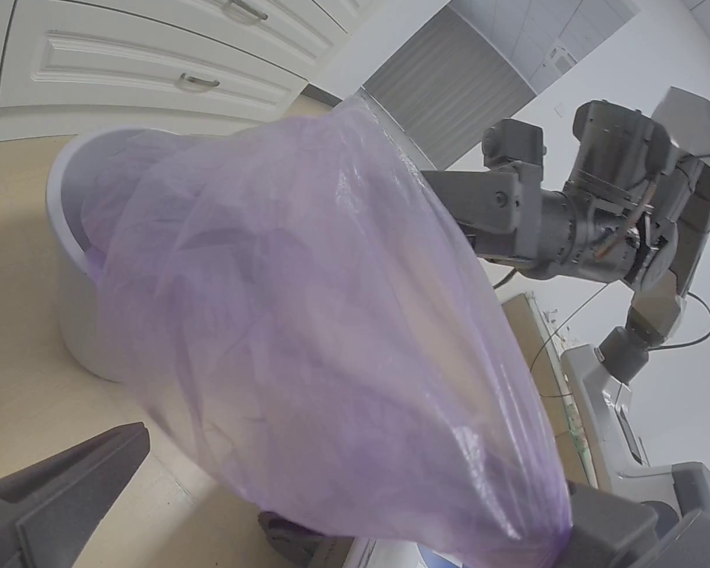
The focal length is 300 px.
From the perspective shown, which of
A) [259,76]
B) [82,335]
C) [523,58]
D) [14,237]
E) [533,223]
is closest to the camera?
[533,223]

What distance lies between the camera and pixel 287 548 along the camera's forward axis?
28.5cm

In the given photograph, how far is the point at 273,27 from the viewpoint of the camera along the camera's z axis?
20.50 inches

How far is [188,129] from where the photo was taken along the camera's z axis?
631 mm

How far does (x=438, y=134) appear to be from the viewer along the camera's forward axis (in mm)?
5078

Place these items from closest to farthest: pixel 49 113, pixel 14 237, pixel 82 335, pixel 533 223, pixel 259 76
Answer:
1. pixel 533 223
2. pixel 82 335
3. pixel 14 237
4. pixel 49 113
5. pixel 259 76

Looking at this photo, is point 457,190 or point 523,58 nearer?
point 457,190

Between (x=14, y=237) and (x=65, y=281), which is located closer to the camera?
(x=65, y=281)

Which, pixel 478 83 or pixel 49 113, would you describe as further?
pixel 478 83

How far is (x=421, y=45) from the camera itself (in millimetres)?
4296

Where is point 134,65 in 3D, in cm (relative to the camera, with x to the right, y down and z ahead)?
(-36.4, -39.6, 36.3)

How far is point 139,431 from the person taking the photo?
7.2 cm

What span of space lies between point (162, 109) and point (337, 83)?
1.789m

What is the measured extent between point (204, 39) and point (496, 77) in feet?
19.057

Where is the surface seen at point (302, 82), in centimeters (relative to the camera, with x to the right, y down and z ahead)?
(-13.0, -60.5, 79.0)

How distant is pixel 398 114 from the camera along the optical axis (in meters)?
4.888

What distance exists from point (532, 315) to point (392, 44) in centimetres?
213.4

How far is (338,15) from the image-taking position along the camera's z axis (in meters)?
0.618

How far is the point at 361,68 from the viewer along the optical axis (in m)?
1.951

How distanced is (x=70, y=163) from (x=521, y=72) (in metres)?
6.345

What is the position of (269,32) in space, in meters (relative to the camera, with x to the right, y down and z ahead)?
(-0.158, -0.558, 0.527)

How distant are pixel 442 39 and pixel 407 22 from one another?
11.657 feet

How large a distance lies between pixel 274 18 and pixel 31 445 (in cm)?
83.3
